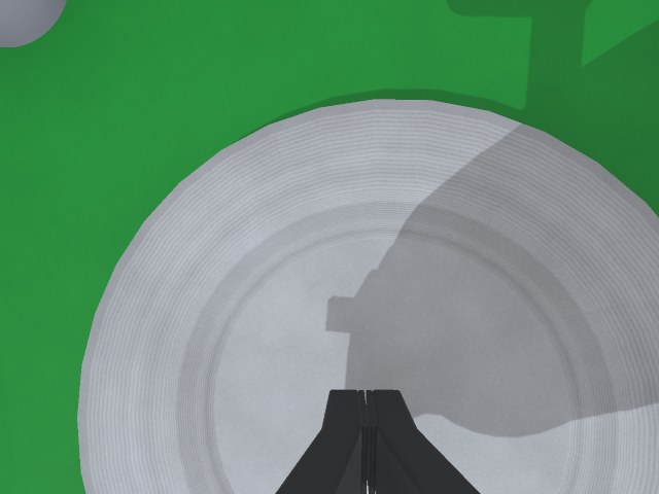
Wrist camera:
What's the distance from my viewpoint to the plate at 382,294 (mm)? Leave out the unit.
158

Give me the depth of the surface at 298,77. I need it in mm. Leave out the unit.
170

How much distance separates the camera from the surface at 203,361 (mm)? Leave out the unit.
163

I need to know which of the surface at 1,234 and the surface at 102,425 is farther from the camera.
surface at 1,234

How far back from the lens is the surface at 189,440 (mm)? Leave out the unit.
161

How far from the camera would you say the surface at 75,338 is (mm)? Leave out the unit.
177

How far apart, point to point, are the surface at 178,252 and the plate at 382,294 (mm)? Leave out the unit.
74

